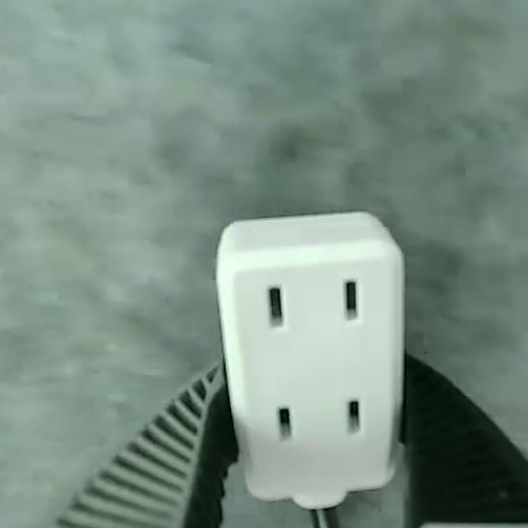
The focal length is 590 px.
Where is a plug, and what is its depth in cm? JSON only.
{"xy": [310, 285], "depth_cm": 9.2}
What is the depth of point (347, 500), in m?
0.128
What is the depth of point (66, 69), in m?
0.104
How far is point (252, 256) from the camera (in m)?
0.091
